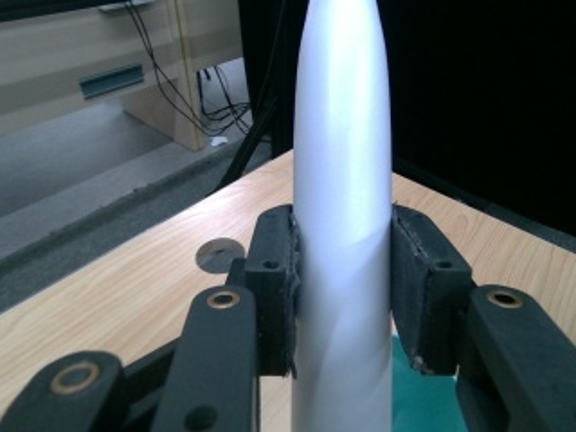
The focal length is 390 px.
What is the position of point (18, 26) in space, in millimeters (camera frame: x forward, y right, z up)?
(1038, -711, 503)

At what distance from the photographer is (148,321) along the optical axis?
13.09 inches

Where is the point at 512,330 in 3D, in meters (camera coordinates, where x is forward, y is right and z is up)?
(0.061, 0.036, -0.018)

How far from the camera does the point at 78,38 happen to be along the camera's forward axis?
1153 millimetres

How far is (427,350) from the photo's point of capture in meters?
0.077

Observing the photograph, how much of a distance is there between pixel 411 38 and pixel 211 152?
46.11 inches

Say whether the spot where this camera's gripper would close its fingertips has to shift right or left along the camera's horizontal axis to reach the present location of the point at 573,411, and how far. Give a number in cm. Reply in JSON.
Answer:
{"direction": "right", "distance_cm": 2.1}

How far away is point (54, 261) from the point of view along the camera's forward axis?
3.889 ft

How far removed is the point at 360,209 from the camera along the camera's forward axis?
0.298 ft

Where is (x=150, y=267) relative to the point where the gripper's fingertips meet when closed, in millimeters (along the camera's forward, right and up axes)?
(267, -146, -43)

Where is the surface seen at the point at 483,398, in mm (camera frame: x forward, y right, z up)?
(67, 34, -32)

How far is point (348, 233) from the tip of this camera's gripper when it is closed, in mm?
22

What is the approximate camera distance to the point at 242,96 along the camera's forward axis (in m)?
1.839

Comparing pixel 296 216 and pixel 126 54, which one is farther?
pixel 126 54

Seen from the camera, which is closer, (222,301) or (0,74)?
(222,301)

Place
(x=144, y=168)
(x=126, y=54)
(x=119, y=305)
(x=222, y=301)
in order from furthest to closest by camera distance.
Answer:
1. (x=144, y=168)
2. (x=126, y=54)
3. (x=119, y=305)
4. (x=222, y=301)

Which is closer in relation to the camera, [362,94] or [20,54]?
[362,94]

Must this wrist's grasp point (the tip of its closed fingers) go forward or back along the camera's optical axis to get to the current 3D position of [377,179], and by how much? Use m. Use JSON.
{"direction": "back", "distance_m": 0.020}

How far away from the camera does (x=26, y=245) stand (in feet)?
4.046

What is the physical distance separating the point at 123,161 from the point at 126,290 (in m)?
1.386

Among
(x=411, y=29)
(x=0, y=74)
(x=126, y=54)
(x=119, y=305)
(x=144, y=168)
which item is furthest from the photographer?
(x=144, y=168)

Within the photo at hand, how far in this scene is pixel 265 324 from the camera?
0.076 metres

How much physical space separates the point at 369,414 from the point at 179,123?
66.42 inches

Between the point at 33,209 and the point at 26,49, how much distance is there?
1.806 feet

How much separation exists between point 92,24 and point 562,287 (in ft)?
4.356

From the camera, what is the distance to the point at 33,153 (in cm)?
163.4

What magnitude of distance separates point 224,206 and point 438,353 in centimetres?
38.9
